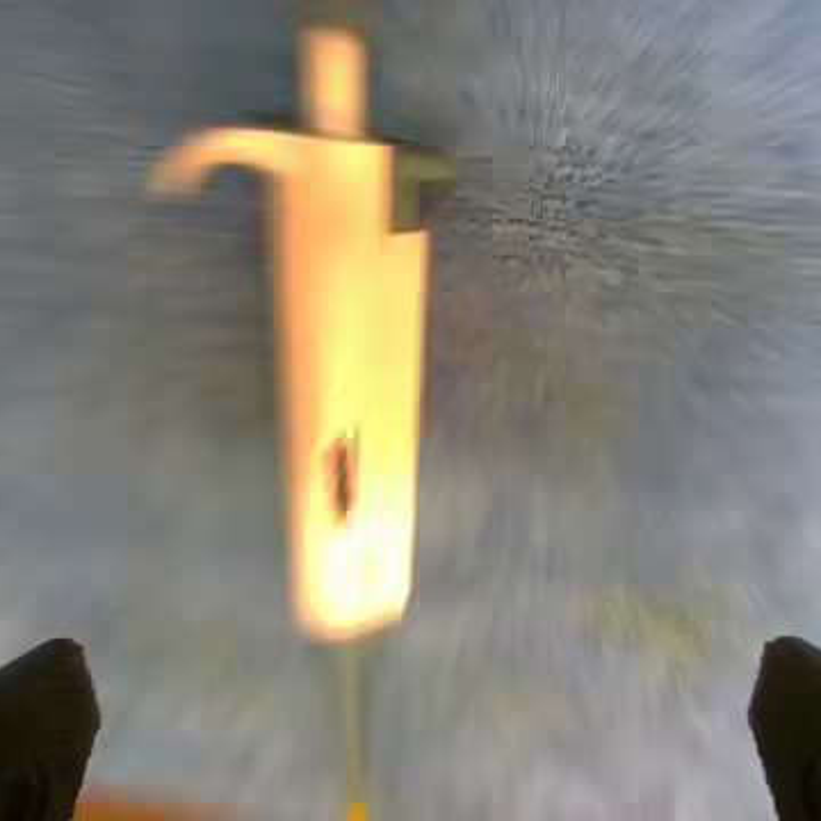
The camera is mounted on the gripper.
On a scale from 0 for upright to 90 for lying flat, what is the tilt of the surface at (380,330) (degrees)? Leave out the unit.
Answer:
49
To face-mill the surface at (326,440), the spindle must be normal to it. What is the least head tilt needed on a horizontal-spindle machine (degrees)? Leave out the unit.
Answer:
89
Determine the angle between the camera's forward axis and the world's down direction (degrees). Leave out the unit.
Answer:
24
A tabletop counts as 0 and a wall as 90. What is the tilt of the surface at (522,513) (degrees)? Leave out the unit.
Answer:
0
